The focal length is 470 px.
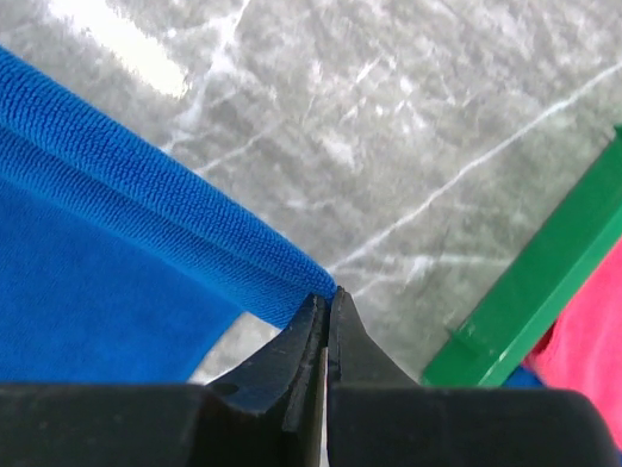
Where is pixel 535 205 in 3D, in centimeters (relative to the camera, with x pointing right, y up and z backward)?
(13.1, 1.6, -26.4)

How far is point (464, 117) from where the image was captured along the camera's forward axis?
248mm

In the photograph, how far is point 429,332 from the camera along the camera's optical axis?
0.870ft

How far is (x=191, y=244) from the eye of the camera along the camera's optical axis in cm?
15.0

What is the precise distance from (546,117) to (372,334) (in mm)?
157

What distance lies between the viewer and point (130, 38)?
215 mm

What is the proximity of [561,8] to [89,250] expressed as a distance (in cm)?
27.4

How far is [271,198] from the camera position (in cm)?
23.7

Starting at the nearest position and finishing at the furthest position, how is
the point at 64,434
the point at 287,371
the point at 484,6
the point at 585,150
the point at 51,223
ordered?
the point at 64,434 → the point at 287,371 → the point at 51,223 → the point at 484,6 → the point at 585,150

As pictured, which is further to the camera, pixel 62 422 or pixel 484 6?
pixel 484 6

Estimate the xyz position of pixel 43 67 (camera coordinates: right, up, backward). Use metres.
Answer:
(-0.116, 0.072, -0.212)

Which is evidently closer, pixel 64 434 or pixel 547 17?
pixel 64 434

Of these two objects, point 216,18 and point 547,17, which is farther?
point 547,17

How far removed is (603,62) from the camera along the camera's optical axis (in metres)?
0.257

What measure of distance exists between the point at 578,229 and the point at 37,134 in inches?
9.38

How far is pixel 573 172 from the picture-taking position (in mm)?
265

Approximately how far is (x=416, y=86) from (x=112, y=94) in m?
0.146

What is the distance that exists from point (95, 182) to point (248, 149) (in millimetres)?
97

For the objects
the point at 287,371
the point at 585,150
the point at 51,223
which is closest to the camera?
the point at 287,371

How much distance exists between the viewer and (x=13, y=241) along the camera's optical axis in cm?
21.7

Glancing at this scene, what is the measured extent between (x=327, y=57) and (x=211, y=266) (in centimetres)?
13.1

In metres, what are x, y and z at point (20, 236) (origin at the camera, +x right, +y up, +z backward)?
(-0.129, -0.001, -0.217)

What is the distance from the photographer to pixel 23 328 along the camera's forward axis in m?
0.224
